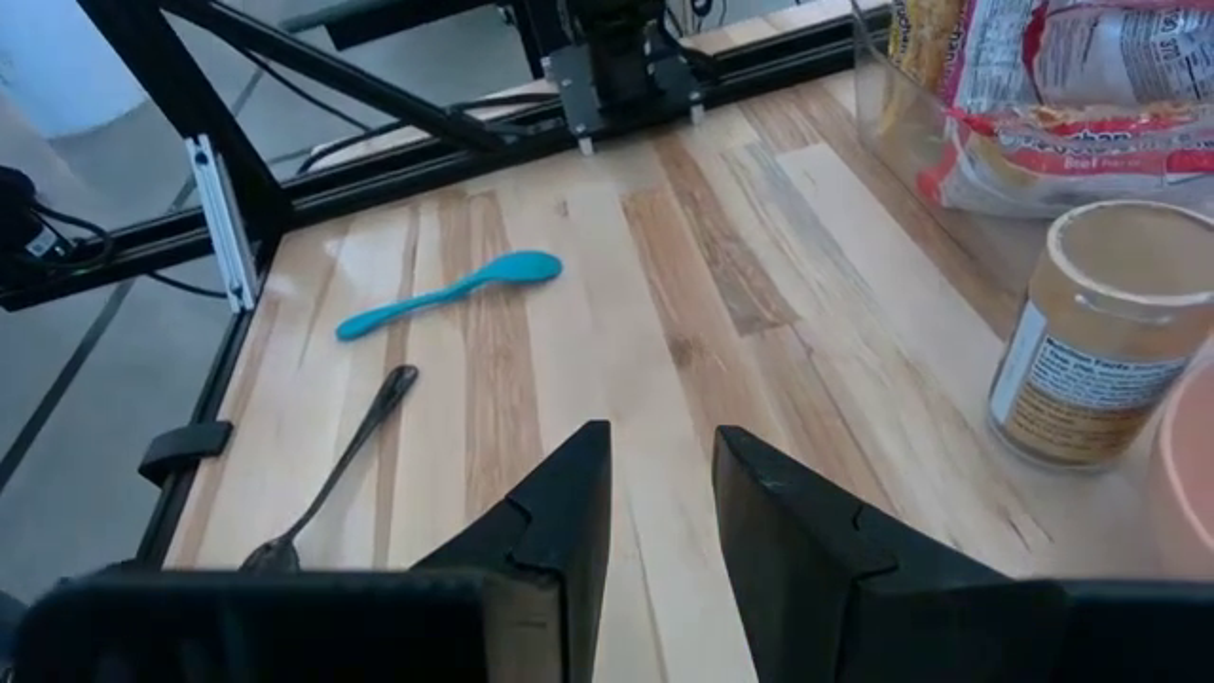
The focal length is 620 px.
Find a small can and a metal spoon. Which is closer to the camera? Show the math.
Small can: at (1110, 334), depth ≈ 21.7 cm
Metal spoon: at (275, 556), depth ≈ 32.5 cm
Comparison: 21.7 < 32.5
Closer: small can
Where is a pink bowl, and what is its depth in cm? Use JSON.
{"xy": [1182, 461], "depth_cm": 21.2}
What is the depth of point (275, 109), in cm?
329.8
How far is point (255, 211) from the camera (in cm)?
56.7
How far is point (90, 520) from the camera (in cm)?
157.2
